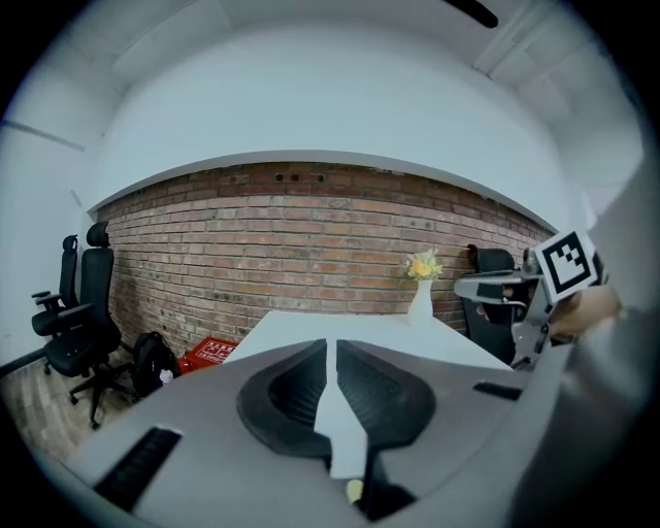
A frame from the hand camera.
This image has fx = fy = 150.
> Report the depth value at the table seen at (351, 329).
About 57.8 cm from the camera.
